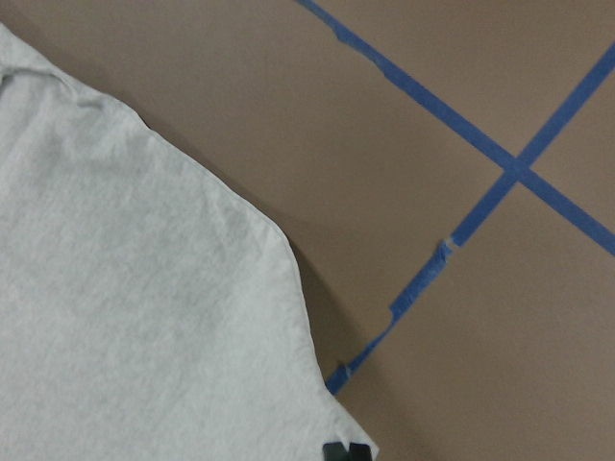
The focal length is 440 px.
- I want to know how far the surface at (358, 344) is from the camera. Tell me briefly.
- It's about 29.5 cm away.
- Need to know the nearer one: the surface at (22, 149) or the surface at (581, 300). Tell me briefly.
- Closer: the surface at (581, 300)
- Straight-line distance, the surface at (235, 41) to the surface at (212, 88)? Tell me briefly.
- 3.6 cm or so.
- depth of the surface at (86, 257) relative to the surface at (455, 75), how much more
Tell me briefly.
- The surface at (86, 257) is farther by 4.4 cm.
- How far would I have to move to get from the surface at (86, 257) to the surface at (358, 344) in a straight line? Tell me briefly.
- Straight line: 20.7 cm.
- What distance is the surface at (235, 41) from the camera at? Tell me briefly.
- Around 31.0 cm.
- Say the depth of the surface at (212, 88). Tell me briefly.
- 31.4 cm.
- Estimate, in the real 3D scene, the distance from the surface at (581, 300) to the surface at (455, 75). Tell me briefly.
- Estimated: 16.0 cm.
